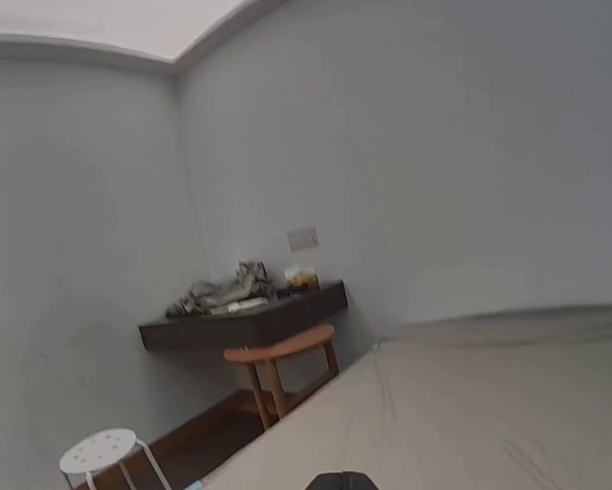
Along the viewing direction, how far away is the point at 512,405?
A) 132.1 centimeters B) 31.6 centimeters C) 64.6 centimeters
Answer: C
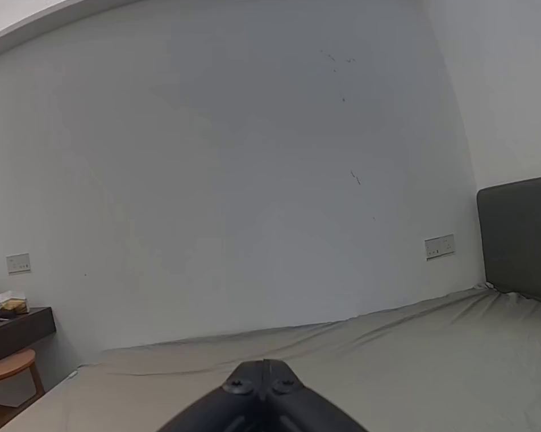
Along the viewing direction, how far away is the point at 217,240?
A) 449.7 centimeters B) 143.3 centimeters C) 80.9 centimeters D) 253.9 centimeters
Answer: B
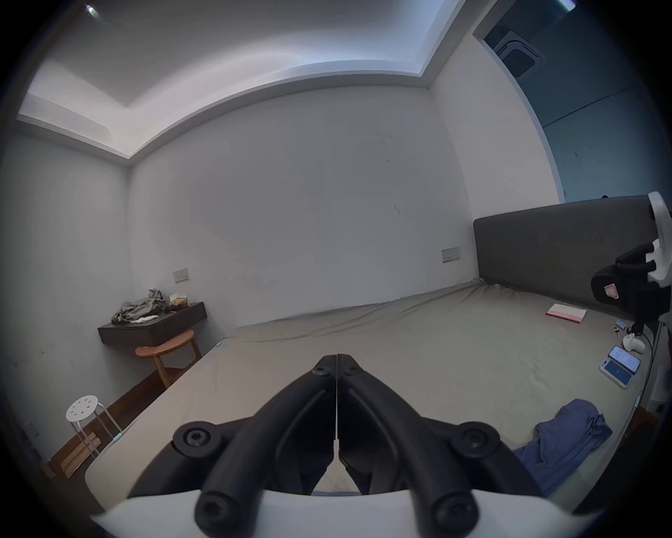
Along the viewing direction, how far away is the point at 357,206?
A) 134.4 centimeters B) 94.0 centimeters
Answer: A
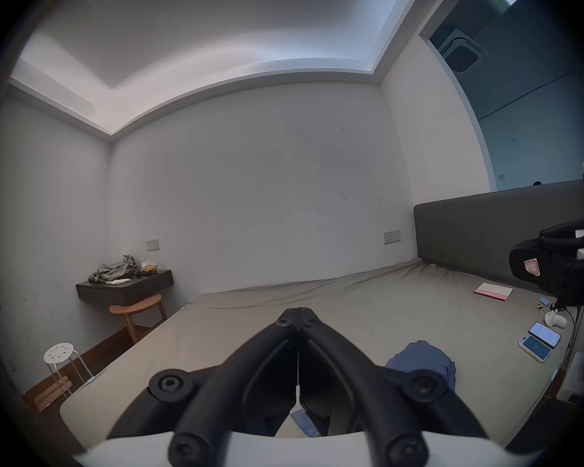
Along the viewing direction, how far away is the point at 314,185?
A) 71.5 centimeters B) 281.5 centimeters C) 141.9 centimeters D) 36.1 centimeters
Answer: C
